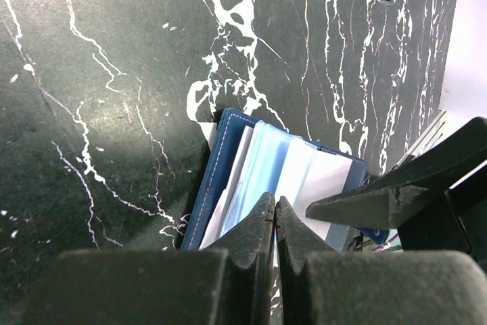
Am I, at my fingertips, closer than 20 millimetres to the wallet near (283, 168)? (yes/no) -> No
